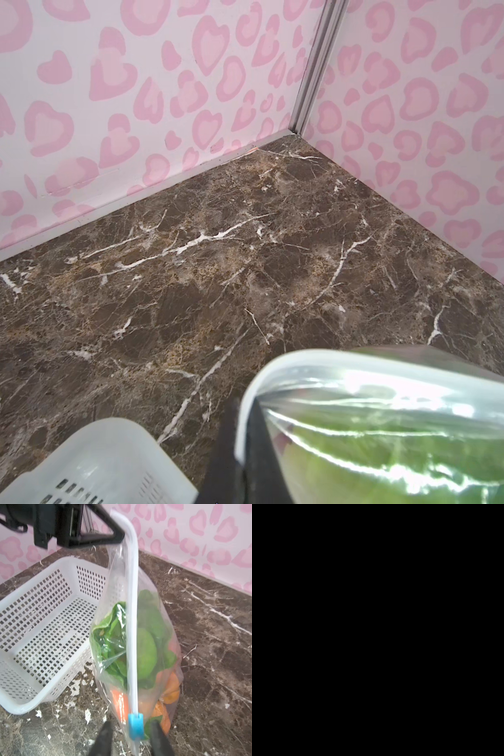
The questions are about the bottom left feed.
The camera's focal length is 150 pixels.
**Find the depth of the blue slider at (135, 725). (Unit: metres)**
0.107 metres

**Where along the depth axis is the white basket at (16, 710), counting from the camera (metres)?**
0.237 metres

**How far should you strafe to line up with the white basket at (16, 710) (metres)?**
left by 0.172 metres

